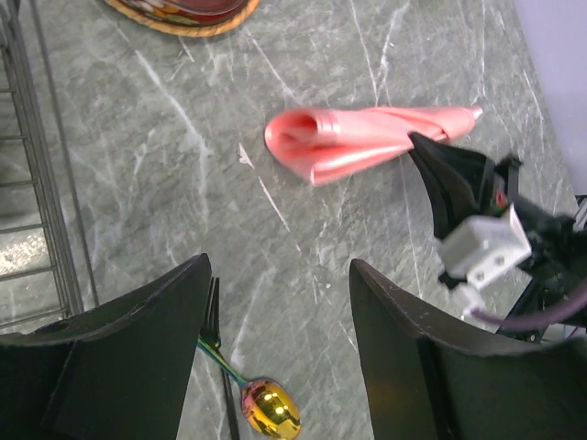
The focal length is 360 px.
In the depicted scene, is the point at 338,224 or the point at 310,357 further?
the point at 338,224

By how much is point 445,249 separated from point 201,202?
206 millimetres

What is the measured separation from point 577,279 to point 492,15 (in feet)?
1.605

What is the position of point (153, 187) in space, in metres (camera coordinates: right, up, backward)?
(-0.116, 0.029, -0.300)

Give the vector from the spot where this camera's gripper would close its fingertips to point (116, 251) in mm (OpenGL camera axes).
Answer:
(-133, -6, -134)

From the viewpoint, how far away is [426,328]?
0.077 m

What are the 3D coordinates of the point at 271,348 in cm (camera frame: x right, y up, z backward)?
(-2.1, -12.4, -35.0)

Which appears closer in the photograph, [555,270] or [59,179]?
[59,179]

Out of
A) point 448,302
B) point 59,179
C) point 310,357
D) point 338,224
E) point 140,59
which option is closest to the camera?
point 59,179

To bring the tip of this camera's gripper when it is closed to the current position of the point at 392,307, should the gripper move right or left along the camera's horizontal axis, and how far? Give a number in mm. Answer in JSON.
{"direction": "right", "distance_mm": 31}

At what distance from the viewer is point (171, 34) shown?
31.1cm

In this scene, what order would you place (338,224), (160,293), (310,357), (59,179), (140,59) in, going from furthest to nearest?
(338,224), (310,357), (140,59), (59,179), (160,293)

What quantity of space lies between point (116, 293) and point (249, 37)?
0.873ft

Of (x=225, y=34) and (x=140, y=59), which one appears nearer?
(x=140, y=59)

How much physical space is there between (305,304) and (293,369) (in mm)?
66

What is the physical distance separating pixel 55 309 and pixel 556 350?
30.6cm

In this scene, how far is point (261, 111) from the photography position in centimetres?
35.4

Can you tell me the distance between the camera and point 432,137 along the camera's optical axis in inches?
15.15

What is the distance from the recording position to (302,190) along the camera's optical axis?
376mm

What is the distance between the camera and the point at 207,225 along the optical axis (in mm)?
322

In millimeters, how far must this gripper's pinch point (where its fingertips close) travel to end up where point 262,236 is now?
202

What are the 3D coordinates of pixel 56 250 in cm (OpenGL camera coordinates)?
(-17.4, -2.1, -26.3)

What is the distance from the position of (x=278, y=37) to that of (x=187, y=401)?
0.359 m

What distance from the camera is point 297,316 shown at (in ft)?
1.205

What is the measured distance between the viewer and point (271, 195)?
0.357 m

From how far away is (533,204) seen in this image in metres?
0.319

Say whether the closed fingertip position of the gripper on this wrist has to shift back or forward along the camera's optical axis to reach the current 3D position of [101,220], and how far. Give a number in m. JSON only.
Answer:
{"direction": "forward", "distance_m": 0.129}
